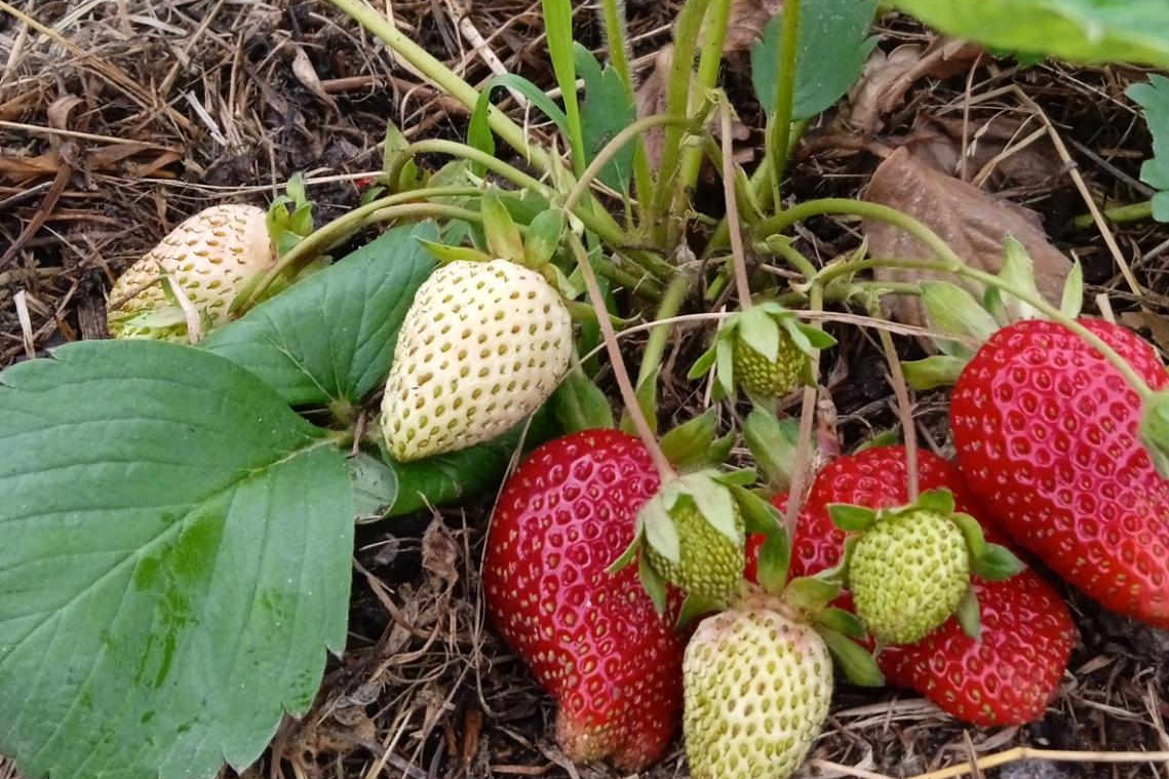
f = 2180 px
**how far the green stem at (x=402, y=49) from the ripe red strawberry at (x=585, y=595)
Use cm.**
~9.4 centimeters

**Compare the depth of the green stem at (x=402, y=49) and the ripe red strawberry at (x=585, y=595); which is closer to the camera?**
The ripe red strawberry

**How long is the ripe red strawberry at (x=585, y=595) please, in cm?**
~4.4 centimeters

